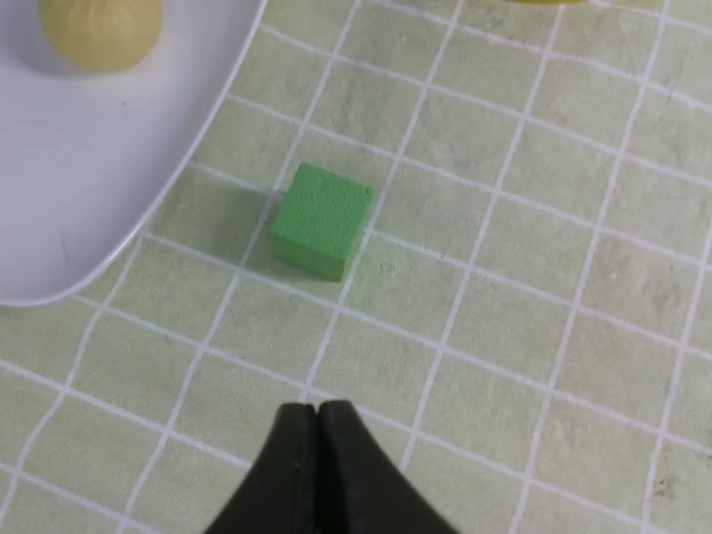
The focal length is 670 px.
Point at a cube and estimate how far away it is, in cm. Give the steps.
Position in the image: (323, 219)
Opposite edges: (300, 268), (338, 175)
Apparent size = √((338 - 300)² + (268 - 175)²) = 100 px
Real size ≈ 4.4 cm
Depth = focal length × real size / apparent size = 670 × 4.4 / 100 = 29.5 cm
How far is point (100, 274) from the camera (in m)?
0.281
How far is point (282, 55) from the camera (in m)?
0.339
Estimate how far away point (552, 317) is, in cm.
29.8
